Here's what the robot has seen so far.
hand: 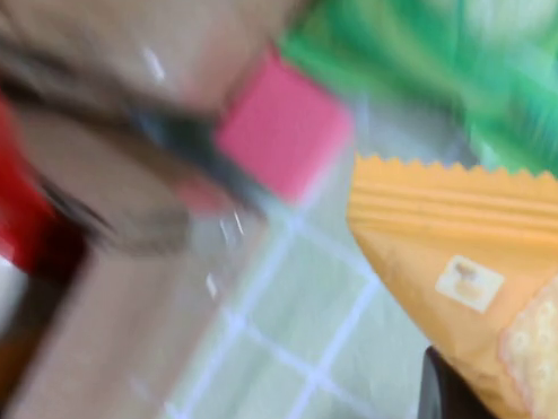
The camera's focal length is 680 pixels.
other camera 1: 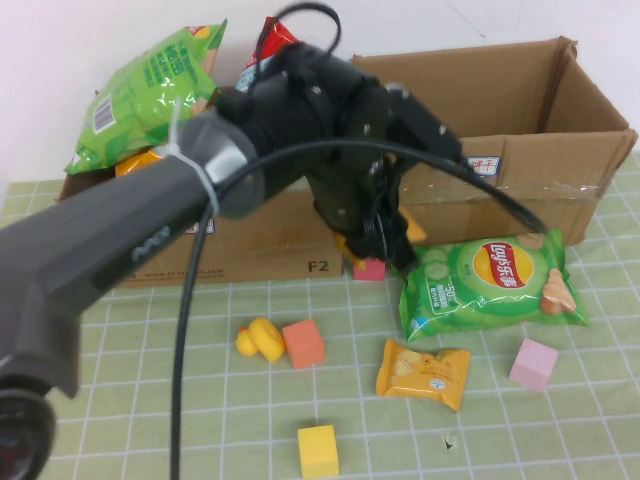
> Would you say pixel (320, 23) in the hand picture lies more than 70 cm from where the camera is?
No.
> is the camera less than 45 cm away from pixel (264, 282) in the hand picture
Yes.
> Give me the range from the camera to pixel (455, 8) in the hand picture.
25.3 cm.
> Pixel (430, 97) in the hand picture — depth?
28.1 cm.
